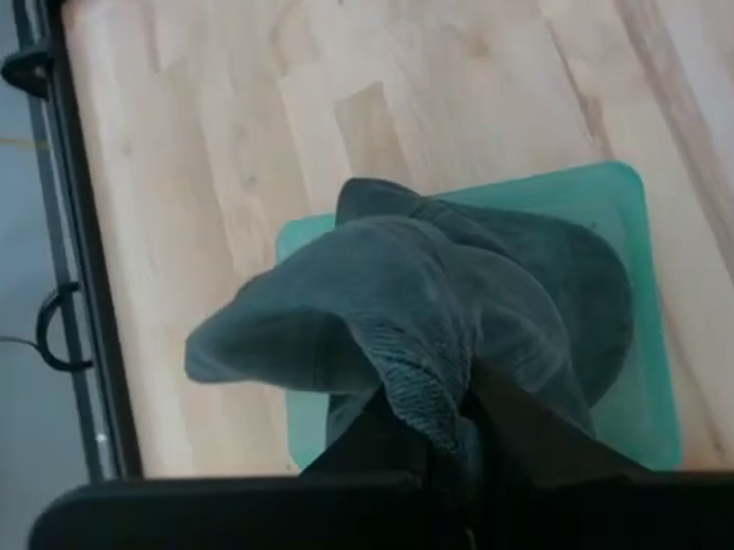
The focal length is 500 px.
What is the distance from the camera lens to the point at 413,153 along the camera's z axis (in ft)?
1.37

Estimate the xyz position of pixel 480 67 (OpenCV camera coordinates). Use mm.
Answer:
(94, -169, 402)

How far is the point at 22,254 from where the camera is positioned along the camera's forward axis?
1979 millimetres

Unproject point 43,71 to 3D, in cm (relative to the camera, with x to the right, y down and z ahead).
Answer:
(-38.1, -24.1, 59.8)

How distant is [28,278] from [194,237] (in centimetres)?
183.8

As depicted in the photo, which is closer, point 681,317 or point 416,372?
point 416,372

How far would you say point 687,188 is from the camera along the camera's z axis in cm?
33.2

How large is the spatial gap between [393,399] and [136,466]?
0.51 metres

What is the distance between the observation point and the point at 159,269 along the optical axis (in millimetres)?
519

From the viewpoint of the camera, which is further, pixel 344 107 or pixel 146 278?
pixel 146 278

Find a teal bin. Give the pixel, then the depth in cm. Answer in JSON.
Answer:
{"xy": [644, 382], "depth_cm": 31.7}

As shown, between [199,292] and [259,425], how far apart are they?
144mm

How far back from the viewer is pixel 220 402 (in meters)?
0.47

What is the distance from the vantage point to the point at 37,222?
196.4 cm

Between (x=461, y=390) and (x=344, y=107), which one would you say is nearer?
(x=461, y=390)

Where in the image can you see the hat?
(431, 306)

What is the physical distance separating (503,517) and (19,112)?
8.439ft

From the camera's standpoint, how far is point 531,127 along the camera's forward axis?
381 millimetres

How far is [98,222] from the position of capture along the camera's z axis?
561mm
